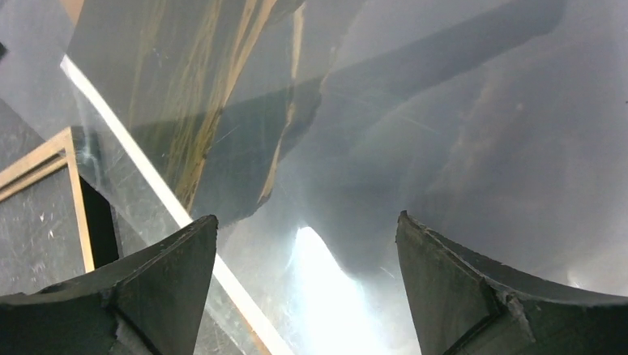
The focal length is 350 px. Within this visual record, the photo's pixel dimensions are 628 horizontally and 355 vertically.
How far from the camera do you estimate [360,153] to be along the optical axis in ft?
0.545

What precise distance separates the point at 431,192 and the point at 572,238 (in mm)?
52

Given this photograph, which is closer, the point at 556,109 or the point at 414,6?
the point at 556,109

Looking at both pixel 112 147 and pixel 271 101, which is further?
pixel 112 147

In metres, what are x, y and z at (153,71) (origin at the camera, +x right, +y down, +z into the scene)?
(-0.113, -0.075, 0.245)

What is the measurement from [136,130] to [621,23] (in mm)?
272

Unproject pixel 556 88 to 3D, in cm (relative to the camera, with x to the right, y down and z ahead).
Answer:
(8.7, -3.2, 12.7)

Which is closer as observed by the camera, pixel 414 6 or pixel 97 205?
pixel 414 6

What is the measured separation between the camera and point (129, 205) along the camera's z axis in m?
0.274

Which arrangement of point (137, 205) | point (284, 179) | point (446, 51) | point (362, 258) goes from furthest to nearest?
1. point (137, 205)
2. point (284, 179)
3. point (362, 258)
4. point (446, 51)

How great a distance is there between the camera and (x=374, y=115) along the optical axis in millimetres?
162

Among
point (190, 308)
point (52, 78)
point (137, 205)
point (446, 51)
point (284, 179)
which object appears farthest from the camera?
point (52, 78)

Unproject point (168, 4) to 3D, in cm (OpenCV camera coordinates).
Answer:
(-9.8, -11.7, 23.5)

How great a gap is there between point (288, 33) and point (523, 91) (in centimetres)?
11.5

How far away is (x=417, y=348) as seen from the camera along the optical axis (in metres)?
0.155

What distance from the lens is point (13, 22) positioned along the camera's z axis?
0.377 meters

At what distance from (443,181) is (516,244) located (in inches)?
1.43

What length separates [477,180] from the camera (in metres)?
0.141

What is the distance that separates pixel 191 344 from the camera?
115 mm

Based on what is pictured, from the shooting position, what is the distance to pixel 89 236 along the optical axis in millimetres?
273

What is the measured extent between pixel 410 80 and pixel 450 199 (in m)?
0.054

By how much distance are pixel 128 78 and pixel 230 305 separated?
183 millimetres

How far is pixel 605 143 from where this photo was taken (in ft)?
0.394
